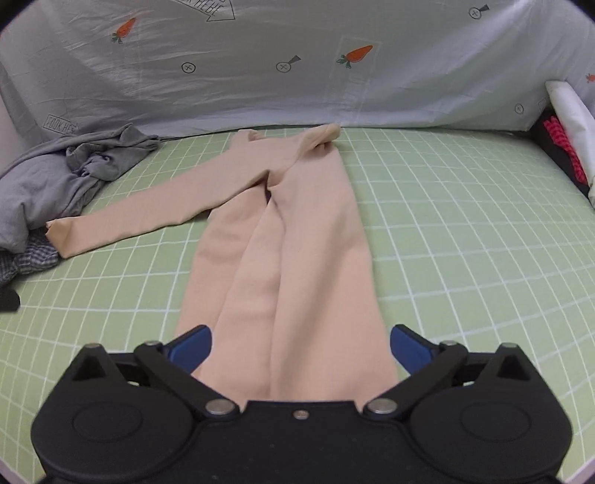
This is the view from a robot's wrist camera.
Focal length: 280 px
Depth of pixel (495, 267) from the viewer in cm? Reply in plain English.
=> The depth is 25.8 cm.
Need to know the nearer one: the green white-gridded mat seen at (465, 231) or pixel (322, 390). Reply in plain English.
=> It looks like pixel (322, 390) is nearer.
In this picture, how far from the camera is pixel (264, 334) in cm? Reply in plain English.
=> That's 21.7 cm.
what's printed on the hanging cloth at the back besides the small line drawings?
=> orange carrots
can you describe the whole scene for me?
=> a black gripper with blue pads on its fingertips faces a beige garment laid out with one sleeve stretched to the left. the surface under it is pale green with white grid lines, and a printed grey cloth hangs behind. there's a pile of grey fabric on the left and some white, black and red fabric on the right.
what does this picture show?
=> a beige long-sleeved garment lies spread out on a green surface in front of a robot gripper.
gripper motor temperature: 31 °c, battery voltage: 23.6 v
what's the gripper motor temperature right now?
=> the gripper motor is at 31 °c.
